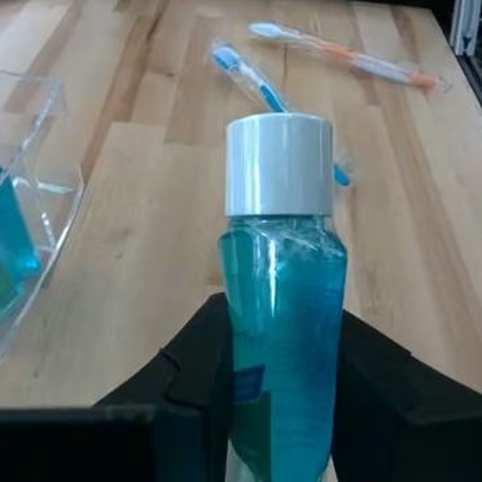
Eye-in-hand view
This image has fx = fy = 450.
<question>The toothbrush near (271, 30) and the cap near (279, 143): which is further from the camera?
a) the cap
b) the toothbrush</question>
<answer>b)</answer>
